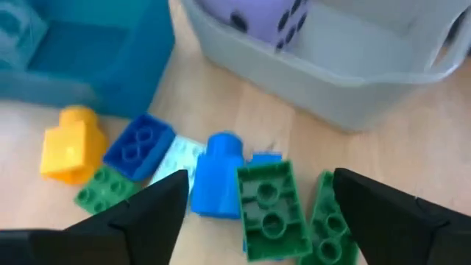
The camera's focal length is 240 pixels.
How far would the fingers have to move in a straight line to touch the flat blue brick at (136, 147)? 11.0 cm
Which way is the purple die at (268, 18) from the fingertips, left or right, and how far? 1.2 cm right
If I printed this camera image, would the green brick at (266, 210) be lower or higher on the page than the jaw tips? lower
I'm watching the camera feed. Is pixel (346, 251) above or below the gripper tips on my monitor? below
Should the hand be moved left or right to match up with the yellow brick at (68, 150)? left
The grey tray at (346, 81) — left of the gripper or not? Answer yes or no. no
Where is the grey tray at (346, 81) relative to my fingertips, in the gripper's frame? 5.6 cm right; 3.7 cm up; 5.1 cm forward
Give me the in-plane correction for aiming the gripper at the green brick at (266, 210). 0.5 cm right; 2.5 cm down
